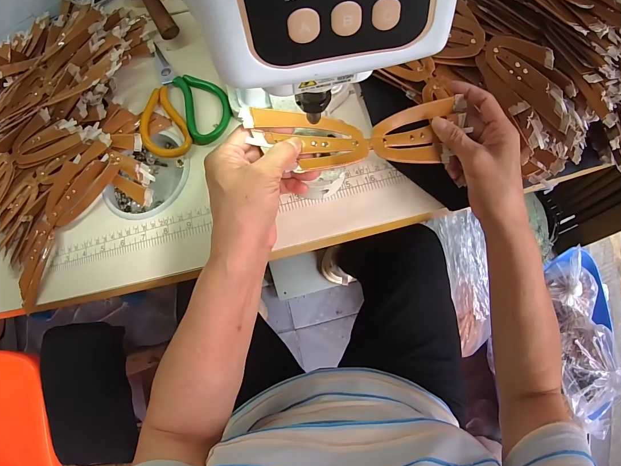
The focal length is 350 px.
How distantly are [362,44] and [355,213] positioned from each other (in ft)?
0.72

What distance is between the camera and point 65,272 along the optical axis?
1.036ft

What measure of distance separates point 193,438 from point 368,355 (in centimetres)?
30.9

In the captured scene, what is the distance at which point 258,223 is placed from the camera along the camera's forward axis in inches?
9.91

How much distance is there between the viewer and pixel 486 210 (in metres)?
0.27

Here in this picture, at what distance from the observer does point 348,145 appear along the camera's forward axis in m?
0.29

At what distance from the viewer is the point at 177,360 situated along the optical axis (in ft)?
0.85

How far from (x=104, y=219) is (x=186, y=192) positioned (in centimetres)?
9.9

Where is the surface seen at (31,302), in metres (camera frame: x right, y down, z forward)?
(-0.320, 0.083, 0.307)

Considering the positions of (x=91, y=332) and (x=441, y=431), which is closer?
(x=441, y=431)

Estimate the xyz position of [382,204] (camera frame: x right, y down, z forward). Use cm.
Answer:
(7.0, -2.7, 33.3)

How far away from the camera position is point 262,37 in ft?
0.34

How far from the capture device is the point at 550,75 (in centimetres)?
24.5

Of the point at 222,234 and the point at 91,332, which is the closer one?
the point at 222,234

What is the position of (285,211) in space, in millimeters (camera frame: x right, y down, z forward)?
(-24, -21, 328)

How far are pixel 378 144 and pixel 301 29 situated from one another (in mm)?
198

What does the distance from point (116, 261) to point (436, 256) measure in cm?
45.3

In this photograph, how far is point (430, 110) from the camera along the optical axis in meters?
0.30

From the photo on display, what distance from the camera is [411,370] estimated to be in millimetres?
455

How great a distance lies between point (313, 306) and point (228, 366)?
2.540ft
